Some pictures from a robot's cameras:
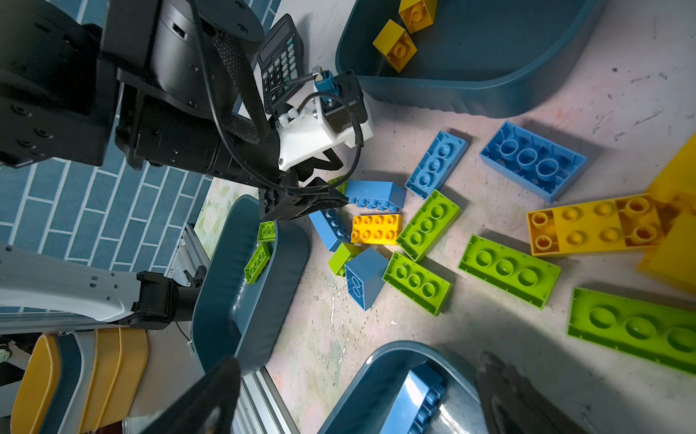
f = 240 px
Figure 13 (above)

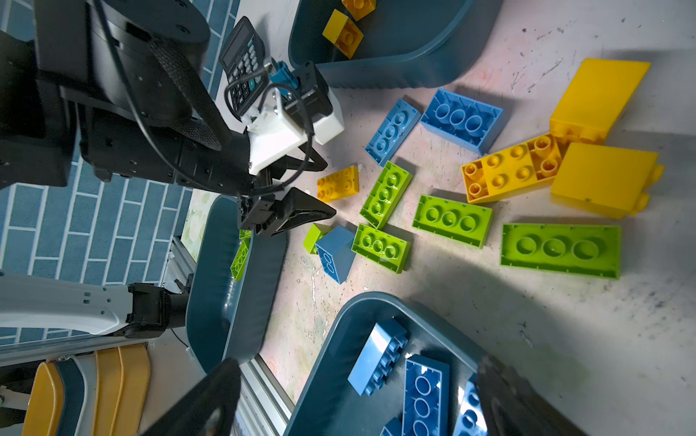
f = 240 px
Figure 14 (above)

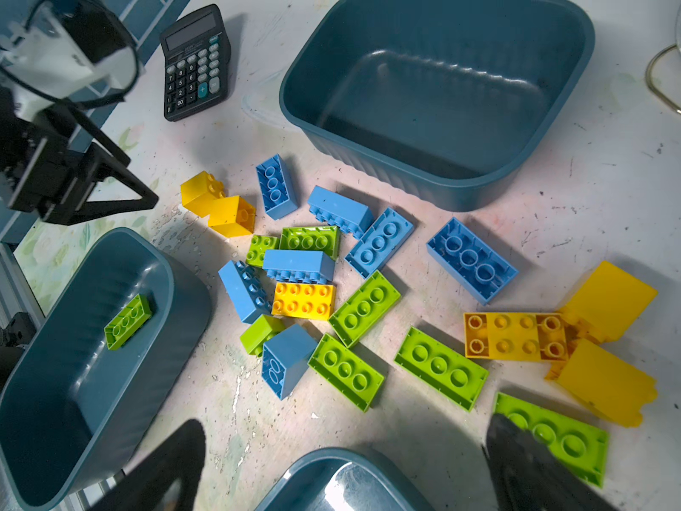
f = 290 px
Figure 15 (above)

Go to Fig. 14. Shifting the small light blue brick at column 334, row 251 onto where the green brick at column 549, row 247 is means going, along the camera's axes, 6 inches to the right, 0 inches up and 4 inches back.
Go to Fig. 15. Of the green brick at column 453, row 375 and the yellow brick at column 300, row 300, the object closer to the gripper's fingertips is the green brick.
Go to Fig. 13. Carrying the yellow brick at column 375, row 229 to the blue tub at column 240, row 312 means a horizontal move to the left in the frame.
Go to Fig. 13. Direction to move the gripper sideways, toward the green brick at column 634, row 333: right.
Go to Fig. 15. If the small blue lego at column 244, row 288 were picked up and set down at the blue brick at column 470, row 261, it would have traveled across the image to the right.
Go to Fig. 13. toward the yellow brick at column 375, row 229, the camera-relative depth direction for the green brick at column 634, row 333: farther
